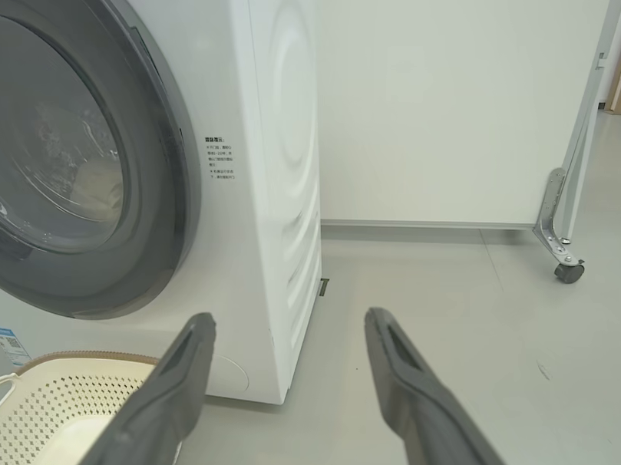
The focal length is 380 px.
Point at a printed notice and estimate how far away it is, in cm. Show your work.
Pixel: (219, 152)
Endpoints: (218, 137), (220, 179)
Size in the image = sqrt((220 - 218)**2 + (179 - 137)**2) = 42 px
Actual size ~ 4.6 cm
Distance from the camera = focal length * actual size / size in the image = 380 * 4.6 / 42 = 41.6 cm
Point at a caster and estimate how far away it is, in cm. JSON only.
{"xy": [566, 272], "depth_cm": 93.3}
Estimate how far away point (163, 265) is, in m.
0.481
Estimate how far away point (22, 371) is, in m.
0.616
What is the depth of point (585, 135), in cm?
94.5
